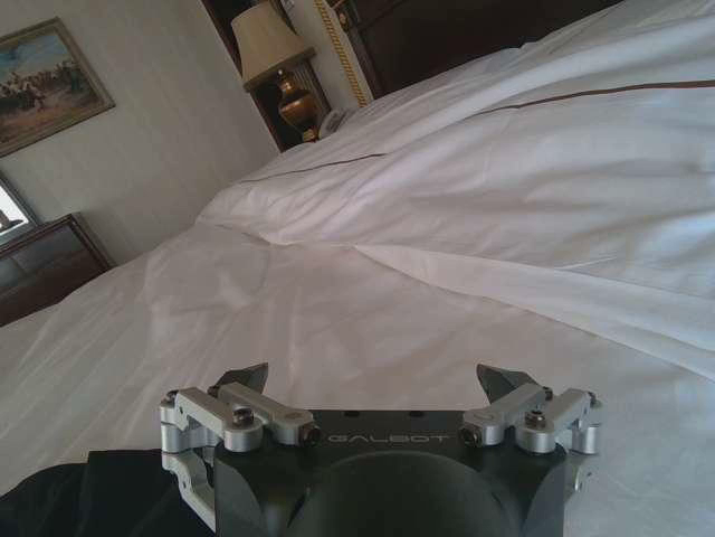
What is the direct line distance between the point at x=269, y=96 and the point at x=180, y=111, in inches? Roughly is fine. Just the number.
27
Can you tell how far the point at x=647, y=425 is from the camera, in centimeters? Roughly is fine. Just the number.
20
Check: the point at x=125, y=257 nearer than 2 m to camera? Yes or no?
no
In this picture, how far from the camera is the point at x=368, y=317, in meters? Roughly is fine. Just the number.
0.40
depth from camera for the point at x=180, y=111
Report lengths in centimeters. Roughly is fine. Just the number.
326
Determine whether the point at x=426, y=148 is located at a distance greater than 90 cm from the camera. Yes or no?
no
